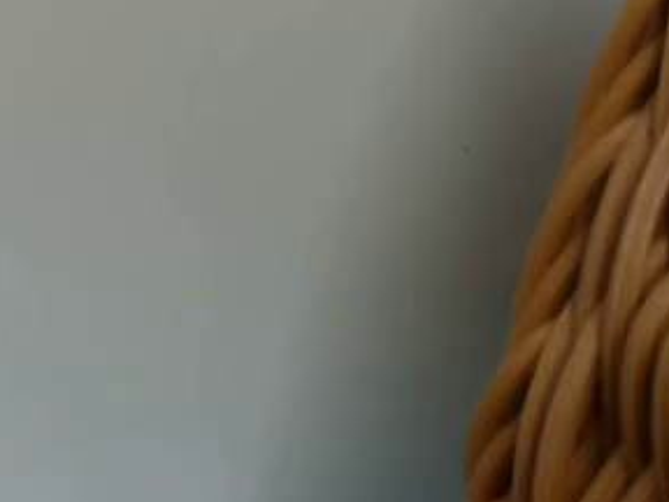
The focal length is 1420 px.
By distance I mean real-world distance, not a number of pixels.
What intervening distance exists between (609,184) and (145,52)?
8.2cm

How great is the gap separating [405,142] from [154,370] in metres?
0.063

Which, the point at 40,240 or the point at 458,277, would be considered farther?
the point at 458,277

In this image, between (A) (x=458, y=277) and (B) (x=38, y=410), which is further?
(A) (x=458, y=277)

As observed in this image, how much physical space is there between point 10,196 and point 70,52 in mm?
22

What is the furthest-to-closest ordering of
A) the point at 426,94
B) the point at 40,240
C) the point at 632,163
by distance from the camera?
the point at 426,94, the point at 40,240, the point at 632,163

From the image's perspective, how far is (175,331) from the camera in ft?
0.721

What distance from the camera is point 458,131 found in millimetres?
260

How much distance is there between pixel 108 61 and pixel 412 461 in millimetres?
102

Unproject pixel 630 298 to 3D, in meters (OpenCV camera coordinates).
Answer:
(0.029, 0.005, 0.143)

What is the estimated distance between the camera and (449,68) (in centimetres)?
25.4

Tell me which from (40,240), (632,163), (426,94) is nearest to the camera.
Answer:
(632,163)

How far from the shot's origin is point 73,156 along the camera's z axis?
0.659 ft

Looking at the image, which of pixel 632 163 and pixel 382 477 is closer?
pixel 632 163

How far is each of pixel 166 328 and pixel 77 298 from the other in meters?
0.018

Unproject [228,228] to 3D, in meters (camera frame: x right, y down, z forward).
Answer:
(-0.017, -0.004, 0.224)

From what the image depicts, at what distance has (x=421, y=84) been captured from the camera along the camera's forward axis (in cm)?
25.0

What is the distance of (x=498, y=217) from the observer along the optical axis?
0.272 m

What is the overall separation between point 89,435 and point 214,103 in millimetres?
54

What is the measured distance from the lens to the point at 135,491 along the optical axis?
21.9 cm

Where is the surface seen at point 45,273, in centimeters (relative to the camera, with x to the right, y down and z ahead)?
(-4.1, 0.3, 20.1)

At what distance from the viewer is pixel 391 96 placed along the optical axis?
24.5 centimetres

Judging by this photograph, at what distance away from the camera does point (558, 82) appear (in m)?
0.277
